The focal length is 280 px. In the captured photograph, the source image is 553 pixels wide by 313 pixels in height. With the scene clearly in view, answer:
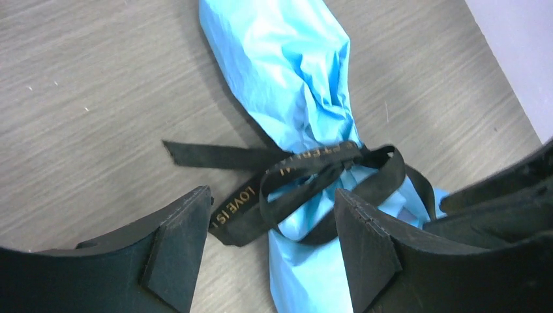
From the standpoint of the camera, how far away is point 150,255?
0.08 meters

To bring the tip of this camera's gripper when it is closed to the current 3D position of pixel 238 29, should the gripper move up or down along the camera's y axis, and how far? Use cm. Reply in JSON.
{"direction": "up", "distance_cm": 13.1}

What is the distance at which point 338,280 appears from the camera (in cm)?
21.3

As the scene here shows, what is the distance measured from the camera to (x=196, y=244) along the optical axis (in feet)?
0.41

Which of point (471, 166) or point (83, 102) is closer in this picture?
point (83, 102)

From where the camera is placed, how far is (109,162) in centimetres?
27.2

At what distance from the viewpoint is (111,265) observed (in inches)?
2.37

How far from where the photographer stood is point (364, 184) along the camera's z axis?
22.7 cm

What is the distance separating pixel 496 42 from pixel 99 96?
0.57 m

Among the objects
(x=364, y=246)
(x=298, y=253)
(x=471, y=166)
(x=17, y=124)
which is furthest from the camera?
(x=471, y=166)

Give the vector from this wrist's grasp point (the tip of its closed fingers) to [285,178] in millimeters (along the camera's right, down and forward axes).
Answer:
(11, 0, 90)

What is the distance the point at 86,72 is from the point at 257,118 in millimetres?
173

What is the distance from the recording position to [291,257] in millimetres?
229

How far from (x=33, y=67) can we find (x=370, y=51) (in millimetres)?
378

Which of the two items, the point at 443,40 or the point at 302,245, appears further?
the point at 443,40

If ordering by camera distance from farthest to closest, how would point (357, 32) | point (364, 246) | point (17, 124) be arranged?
point (357, 32), point (17, 124), point (364, 246)

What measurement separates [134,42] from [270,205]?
0.22 m

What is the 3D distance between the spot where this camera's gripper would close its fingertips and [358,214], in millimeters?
56

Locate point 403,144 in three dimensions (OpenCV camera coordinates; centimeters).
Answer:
(17.1, -1.7, 37.8)

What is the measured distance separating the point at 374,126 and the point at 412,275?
1.064 ft

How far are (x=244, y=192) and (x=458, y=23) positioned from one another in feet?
1.39

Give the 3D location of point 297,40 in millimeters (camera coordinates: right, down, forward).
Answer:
(19, -108, 260)

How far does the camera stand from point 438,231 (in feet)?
0.66

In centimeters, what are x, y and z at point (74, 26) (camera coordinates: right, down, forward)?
(-19.9, -12.9, 27.4)

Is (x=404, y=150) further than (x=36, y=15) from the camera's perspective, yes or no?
Yes

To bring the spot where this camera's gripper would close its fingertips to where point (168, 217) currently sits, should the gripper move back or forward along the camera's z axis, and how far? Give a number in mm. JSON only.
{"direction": "back", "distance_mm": 52}

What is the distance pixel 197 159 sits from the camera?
0.30 metres
